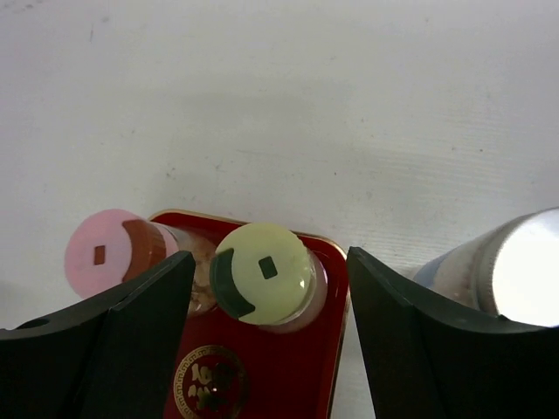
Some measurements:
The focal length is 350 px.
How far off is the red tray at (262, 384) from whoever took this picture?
24 centimeters.
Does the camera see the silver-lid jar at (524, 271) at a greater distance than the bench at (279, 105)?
No.
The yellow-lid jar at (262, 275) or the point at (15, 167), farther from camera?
The point at (15, 167).
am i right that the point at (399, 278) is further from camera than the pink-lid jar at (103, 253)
No.
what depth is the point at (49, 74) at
35 centimeters.
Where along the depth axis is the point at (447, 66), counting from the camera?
30 centimeters.
